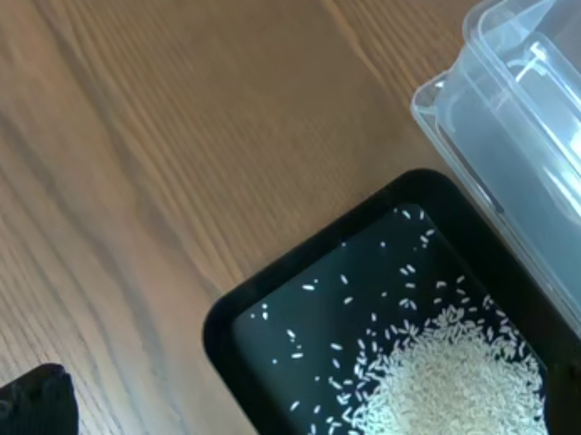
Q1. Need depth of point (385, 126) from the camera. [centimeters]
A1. 39.7 cm or so.

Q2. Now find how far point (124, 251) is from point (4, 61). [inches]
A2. 6.5 in

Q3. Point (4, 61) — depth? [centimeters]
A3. 38.2 cm or so.

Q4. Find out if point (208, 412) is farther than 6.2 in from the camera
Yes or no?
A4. yes

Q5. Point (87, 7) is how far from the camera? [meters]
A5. Roughly 0.402 m from the viewpoint.

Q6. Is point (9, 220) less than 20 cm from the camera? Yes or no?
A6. no

